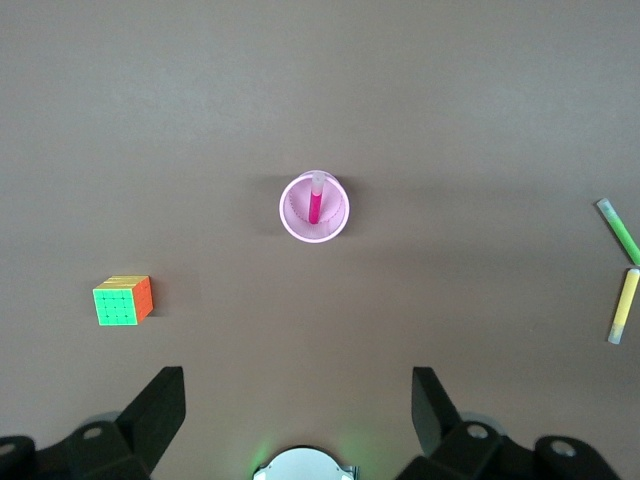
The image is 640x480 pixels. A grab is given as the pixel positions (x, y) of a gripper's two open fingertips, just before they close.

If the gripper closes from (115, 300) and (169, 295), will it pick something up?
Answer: No

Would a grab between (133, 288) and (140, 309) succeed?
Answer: No

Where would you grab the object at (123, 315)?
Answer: [[119, 275], [146, 320]]

